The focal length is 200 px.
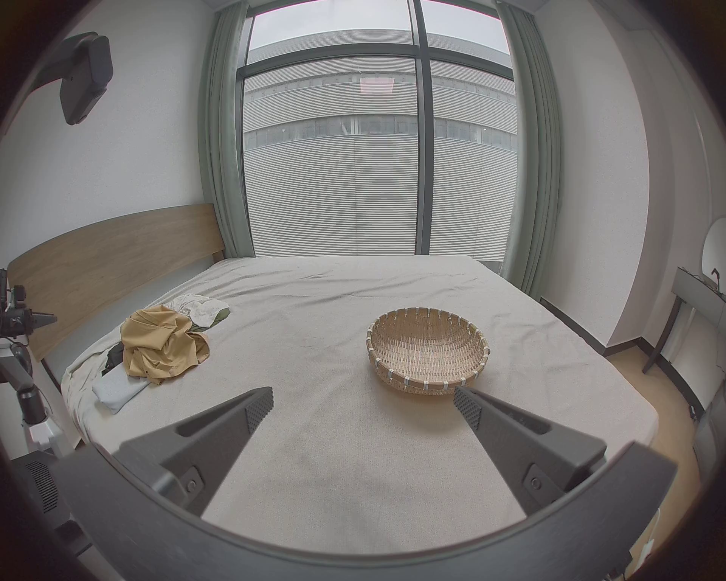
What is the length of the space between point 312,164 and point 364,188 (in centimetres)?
42.8

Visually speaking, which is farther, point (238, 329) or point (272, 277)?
point (272, 277)

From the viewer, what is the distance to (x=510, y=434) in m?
0.05

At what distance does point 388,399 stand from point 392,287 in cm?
55.1

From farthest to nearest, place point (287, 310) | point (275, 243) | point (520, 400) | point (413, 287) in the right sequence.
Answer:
point (275, 243) > point (413, 287) > point (287, 310) > point (520, 400)

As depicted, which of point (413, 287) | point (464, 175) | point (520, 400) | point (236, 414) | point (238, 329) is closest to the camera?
point (236, 414)

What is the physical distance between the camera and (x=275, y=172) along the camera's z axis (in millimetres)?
1295

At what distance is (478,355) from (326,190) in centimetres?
142.4

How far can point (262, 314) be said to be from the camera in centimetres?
65.5

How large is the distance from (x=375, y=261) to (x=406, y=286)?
42.5 cm

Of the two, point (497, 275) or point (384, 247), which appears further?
point (384, 247)

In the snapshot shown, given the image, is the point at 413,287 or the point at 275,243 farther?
the point at 275,243

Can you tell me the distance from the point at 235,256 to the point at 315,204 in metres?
0.79

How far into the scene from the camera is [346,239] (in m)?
1.50

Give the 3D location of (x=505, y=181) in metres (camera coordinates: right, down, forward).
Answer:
(1.065, -0.819, 1.139)

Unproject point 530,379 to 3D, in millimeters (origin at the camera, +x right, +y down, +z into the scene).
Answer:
(390, 206, 343)

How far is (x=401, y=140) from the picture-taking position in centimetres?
119.8

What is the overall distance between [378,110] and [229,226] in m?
1.43

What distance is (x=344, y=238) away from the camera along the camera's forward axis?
149.5 centimetres

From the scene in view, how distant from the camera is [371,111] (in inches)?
43.51

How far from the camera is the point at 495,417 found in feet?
0.20

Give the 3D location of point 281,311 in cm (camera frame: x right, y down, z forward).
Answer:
(-29.5, 7.2, 67.5)

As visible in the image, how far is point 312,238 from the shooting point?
149.3cm
